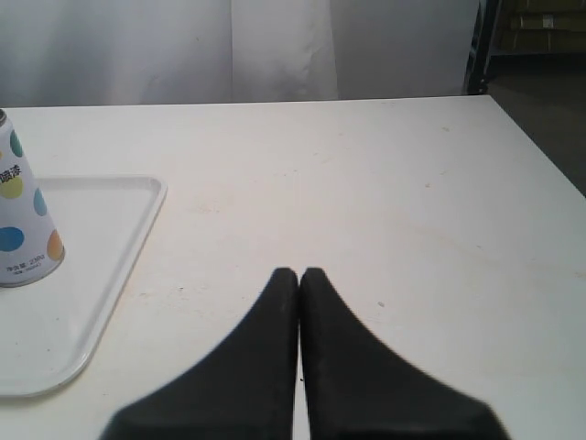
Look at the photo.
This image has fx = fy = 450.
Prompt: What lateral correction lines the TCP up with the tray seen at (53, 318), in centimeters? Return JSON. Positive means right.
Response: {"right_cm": -17.9}

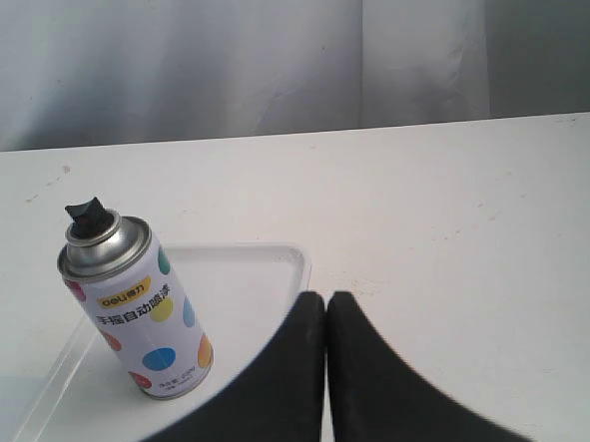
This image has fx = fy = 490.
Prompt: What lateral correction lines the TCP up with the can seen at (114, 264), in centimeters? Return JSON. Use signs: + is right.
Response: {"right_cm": -12.2}

